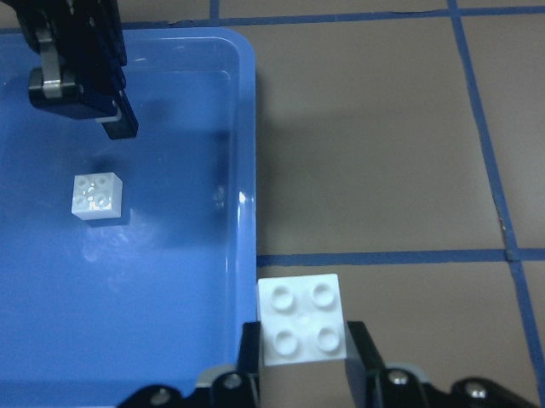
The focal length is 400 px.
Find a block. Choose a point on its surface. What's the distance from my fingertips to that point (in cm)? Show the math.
Where the fingertips would meet: pixel (303, 346), depth ≈ 16.0 cm
Block: pixel (300, 312), depth ≈ 15.4 cm
Ahead = object depth - fingertip depth = 15.4 - 16.0 = -0.6 cm
Right of the fingertips ≈ -0.2 cm
Down from the fingertips ≈ -1.6 cm
Straight-line distance = sqrt(ahead^2 + right^2 + down^2) = sqrt((-0.6)^2 + (-0.2)^2 + (-1.6)^2) = 1.7 cm
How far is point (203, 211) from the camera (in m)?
0.326
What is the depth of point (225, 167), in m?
0.339
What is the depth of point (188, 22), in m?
0.392
